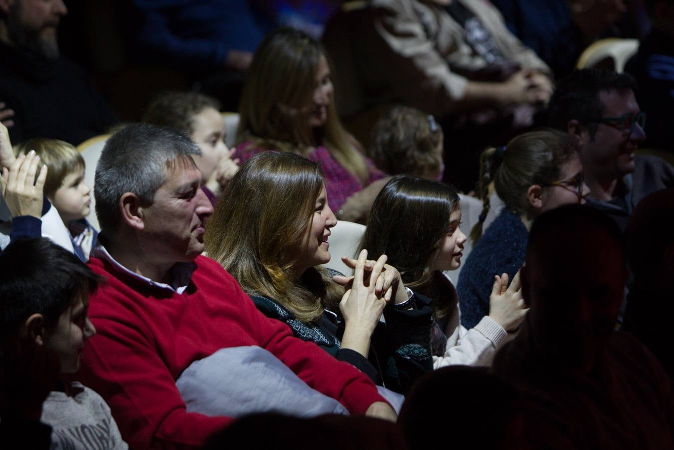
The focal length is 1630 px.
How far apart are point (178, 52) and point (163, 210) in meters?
4.25

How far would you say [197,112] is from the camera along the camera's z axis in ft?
19.0

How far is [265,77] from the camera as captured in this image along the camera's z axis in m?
6.19

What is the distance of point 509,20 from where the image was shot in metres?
8.88

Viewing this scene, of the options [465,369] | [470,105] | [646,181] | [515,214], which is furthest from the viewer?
[470,105]

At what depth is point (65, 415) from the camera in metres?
2.74

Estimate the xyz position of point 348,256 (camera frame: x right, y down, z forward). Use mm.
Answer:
(31, 88, 4516)

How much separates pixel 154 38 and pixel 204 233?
143 inches

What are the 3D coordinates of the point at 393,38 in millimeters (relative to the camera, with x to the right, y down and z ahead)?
(264, -877, 7660)

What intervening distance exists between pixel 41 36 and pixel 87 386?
3.43 meters

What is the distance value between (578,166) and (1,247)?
2.07 metres

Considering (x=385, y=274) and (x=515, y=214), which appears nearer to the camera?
(x=385, y=274)

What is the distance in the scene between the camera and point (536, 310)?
2676 mm

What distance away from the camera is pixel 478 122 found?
765cm

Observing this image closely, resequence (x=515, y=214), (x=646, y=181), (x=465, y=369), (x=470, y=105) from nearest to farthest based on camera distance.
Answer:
1. (x=465, y=369)
2. (x=515, y=214)
3. (x=646, y=181)
4. (x=470, y=105)

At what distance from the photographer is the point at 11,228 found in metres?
3.94

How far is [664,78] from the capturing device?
22.8 ft

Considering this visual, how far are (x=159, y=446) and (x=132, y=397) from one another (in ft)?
0.34

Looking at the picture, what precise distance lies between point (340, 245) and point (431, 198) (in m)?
0.31

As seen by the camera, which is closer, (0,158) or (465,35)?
(0,158)

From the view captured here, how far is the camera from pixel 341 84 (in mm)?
7941

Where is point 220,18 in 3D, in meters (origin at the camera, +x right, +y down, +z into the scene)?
(-0.56, -0.99, 7.79)

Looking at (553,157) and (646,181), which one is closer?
(553,157)
